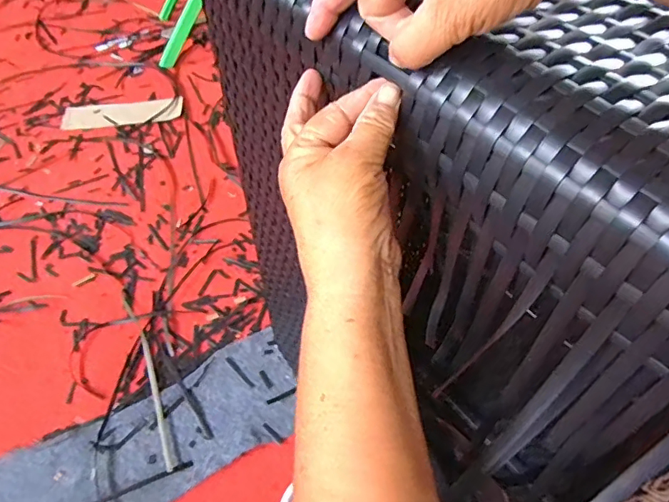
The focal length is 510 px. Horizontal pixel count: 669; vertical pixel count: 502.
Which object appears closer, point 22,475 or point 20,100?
point 22,475

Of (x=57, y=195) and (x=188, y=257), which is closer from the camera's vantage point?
(x=188, y=257)

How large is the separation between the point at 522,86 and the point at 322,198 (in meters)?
0.108

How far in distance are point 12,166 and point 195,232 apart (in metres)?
0.519

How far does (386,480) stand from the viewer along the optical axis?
23.1cm

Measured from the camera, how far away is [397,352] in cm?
25.9

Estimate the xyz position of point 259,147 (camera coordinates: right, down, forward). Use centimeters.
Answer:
(-7.6, -10.4, 51.5)

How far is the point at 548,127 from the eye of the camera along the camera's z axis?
0.751 ft

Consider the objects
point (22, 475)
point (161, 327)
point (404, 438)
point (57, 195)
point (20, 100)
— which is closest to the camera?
point (404, 438)

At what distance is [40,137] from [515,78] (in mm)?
1349

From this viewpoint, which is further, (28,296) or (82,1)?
(82,1)

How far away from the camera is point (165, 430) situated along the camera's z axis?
0.821 m

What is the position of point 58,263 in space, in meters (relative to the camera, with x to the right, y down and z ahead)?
(-0.563, 0.025, 1.041)

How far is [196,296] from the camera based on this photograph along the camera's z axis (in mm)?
986

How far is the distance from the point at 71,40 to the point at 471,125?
1716 millimetres

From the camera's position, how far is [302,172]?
265mm

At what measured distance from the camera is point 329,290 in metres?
0.247

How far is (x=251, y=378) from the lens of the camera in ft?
2.877

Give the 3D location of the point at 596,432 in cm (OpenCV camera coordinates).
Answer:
(13.9, 9.6, 27.1)

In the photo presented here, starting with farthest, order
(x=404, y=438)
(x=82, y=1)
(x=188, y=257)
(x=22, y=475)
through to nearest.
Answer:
(x=82, y=1), (x=188, y=257), (x=22, y=475), (x=404, y=438)

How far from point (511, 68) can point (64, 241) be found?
41.85 inches

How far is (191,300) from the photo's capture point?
0.978 meters

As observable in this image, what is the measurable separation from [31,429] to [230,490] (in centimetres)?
34.3
